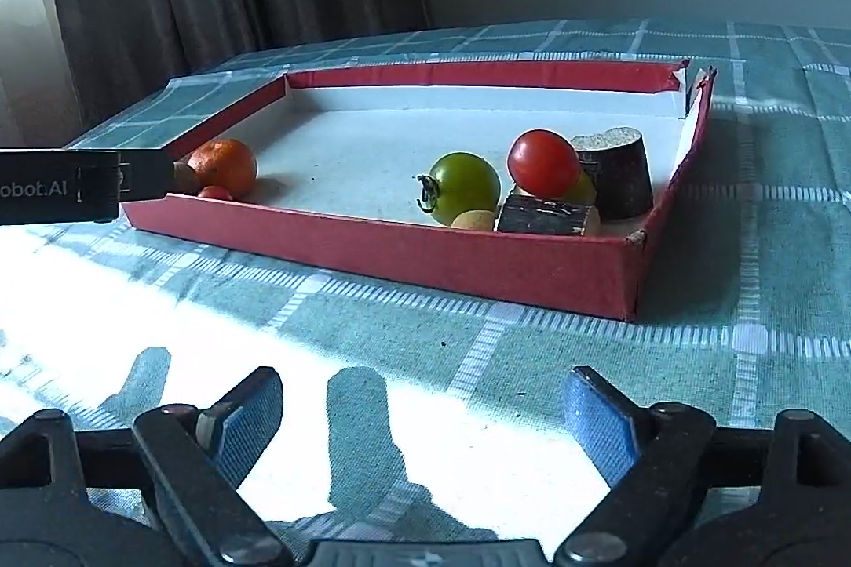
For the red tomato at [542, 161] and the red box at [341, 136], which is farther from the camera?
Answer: the red box
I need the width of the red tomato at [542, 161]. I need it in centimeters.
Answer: 2.8cm
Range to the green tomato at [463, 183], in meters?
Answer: 0.257m
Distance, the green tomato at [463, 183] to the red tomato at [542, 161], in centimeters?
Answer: 5.2cm
